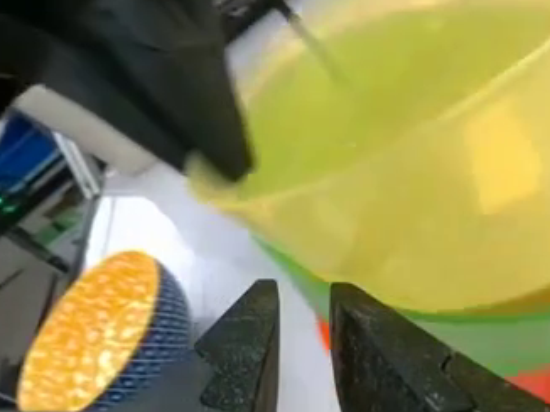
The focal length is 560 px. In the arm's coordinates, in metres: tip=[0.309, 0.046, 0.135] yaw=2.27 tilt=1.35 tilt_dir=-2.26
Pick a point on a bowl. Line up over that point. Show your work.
Bowl: pixel (115, 331)
Where the gripper would land: below the picture
Gap right in the picture ≈ -0.225 m
Gap up in the picture ≈ 0.183 m
Picture right, in the arm's axes = (cos(yaw), sin(yaw)) = (cos(2.27), sin(2.27)) = (-0.644, 0.765)
Picture up, in the arm's axes = (-sin(yaw), cos(yaw)) = (-0.765, -0.644)
Move = gap right × picture right + gap up × picture up = -0.225 × (-0.644, 0.765) + 0.183 × (-0.765, -0.644) = (0.005, -0.290) m
Target = tip + move = (0.309, 0.046) + (0.005, -0.290) = (0.314, -0.244) m
Distance to move = √(0.005² + (-0.290)²) = 0.290 m
Lined up before moving (within 0.02 m)? 0.290 ≥ 0.02, so no
